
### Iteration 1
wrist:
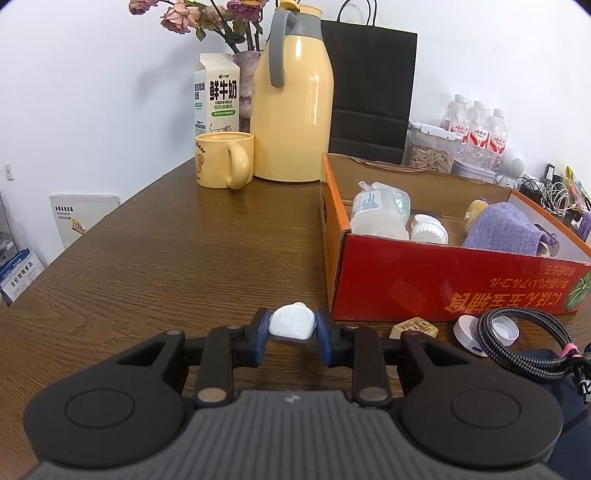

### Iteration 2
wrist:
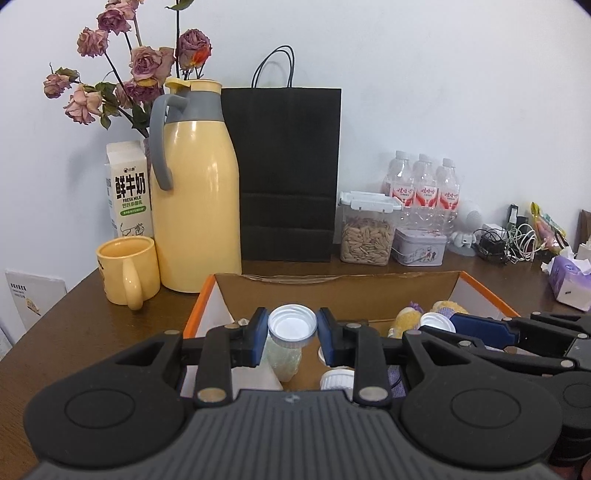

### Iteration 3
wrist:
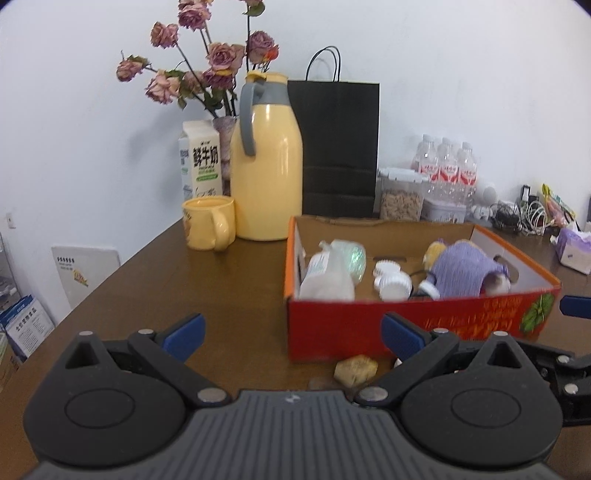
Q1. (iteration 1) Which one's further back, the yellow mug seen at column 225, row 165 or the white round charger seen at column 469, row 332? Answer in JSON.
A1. {"answer": "yellow mug"}

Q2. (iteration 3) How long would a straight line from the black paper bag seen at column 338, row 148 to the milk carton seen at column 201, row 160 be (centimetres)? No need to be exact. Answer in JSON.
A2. {"answer_cm": 30}

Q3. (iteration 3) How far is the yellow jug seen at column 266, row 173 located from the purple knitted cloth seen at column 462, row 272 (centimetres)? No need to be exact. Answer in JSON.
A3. {"answer_cm": 35}

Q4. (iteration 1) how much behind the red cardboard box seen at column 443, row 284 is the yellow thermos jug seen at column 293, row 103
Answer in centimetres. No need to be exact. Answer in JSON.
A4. {"answer_cm": 22}

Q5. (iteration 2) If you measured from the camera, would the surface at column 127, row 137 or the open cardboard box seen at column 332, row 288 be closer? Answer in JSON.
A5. {"answer": "open cardboard box seen at column 332, row 288"}

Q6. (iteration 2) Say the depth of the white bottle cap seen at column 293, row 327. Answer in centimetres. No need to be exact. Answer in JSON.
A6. {"answer_cm": 14}

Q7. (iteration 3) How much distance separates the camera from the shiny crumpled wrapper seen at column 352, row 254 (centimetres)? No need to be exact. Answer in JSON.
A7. {"answer_cm": 33}

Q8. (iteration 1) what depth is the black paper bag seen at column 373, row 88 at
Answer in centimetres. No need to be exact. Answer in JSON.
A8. {"answer_cm": 48}

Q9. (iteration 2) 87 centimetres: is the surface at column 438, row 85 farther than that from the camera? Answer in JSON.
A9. {"answer": false}

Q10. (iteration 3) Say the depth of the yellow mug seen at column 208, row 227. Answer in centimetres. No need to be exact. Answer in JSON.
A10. {"answer_cm": 45}

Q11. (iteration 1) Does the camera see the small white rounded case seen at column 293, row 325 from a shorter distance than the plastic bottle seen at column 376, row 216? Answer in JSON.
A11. {"answer": true}

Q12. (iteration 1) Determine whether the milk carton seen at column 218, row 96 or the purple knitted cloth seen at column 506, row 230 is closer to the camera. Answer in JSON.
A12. {"answer": "purple knitted cloth"}

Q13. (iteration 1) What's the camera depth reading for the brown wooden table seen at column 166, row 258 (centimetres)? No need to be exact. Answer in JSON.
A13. {"answer_cm": 25}

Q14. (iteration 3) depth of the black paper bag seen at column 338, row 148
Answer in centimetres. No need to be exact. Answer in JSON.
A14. {"answer_cm": 58}

